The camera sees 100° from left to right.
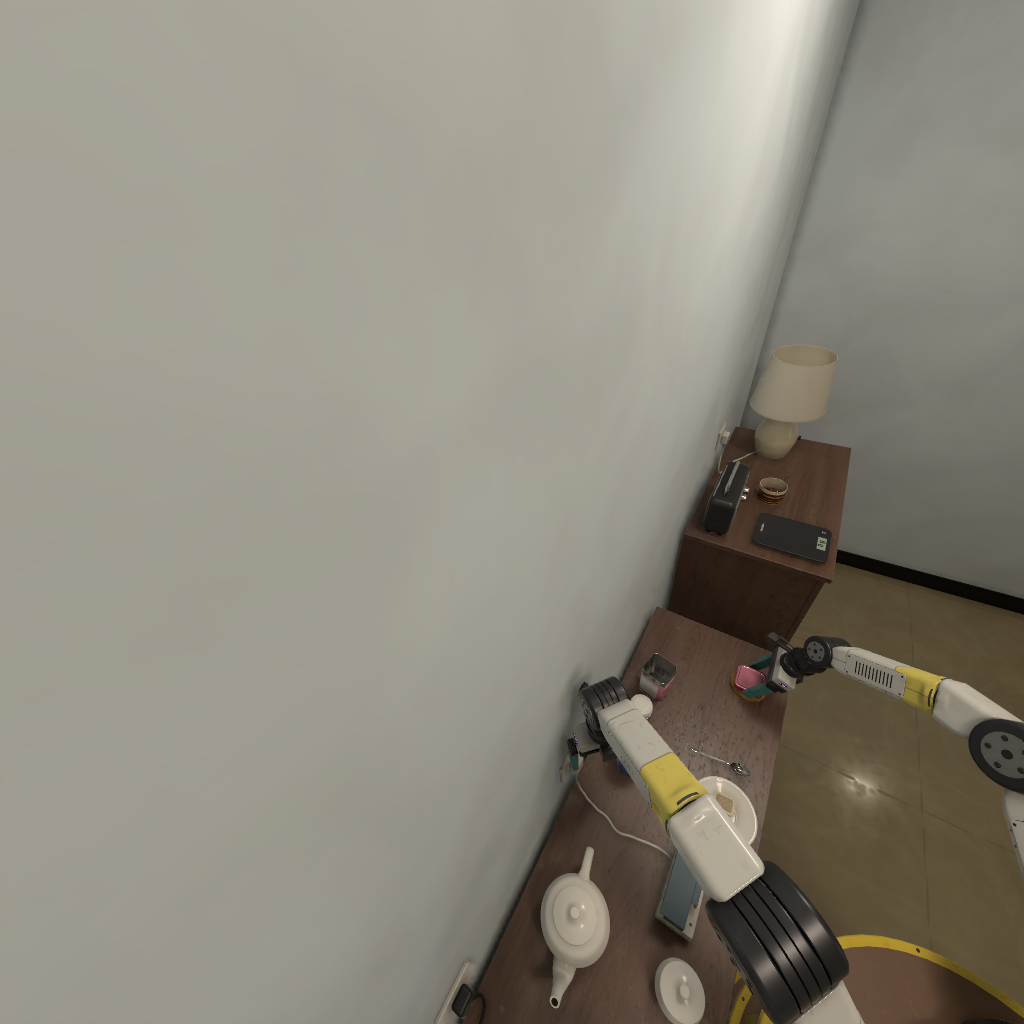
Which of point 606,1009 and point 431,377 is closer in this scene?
point 431,377

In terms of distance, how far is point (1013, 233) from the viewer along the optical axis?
4.742 feet

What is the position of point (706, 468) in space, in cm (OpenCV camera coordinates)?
(73.6, -16.5, 160.9)

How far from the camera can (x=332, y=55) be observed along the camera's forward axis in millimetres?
163

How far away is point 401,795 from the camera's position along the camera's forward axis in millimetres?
380

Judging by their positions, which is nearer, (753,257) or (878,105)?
(753,257)

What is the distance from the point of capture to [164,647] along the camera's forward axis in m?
0.17

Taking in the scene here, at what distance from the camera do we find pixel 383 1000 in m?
0.49

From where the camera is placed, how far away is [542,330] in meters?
0.35

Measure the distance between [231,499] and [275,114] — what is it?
144 mm

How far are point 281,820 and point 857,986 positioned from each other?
43.33 inches

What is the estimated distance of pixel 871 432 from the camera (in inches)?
79.43

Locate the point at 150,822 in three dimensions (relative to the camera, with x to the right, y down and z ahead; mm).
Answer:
(-164, 140, 192)

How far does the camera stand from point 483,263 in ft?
0.87

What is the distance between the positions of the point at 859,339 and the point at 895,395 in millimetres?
309

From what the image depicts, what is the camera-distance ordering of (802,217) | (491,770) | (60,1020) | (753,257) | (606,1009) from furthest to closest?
(802,217), (753,257), (606,1009), (491,770), (60,1020)

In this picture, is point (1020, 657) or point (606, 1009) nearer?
point (606, 1009)

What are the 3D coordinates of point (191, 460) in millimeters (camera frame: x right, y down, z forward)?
(-123, -20, 163)

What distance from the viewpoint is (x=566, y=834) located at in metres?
1.03

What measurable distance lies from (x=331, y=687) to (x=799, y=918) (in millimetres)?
537

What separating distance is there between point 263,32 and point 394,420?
149mm

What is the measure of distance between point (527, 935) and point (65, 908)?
1066 millimetres

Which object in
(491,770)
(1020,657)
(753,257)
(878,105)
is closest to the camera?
(491,770)
